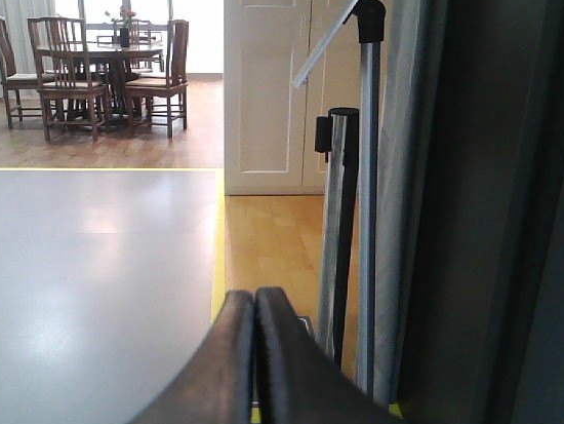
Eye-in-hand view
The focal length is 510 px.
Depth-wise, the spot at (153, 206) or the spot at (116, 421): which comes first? The spot at (116, 421).
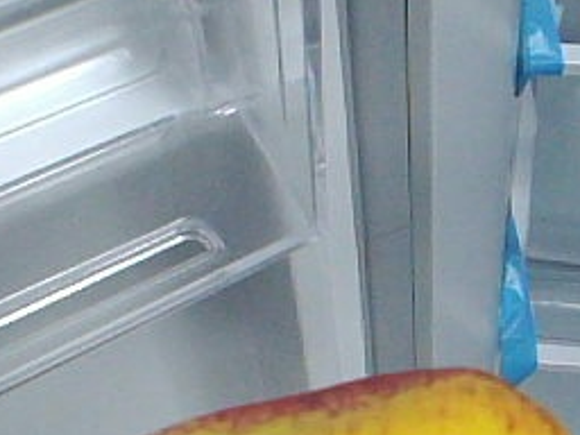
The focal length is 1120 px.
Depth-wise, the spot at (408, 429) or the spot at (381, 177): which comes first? The spot at (408, 429).
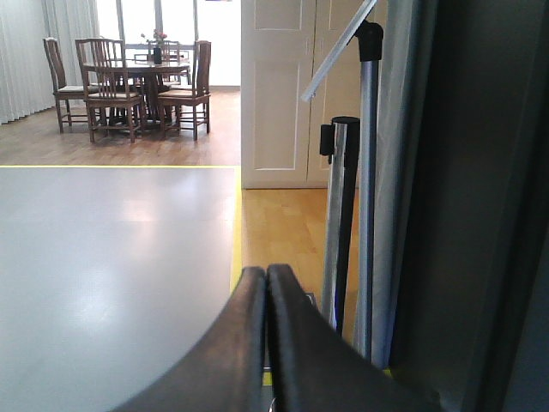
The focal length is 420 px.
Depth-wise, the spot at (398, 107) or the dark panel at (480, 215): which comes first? The dark panel at (480, 215).
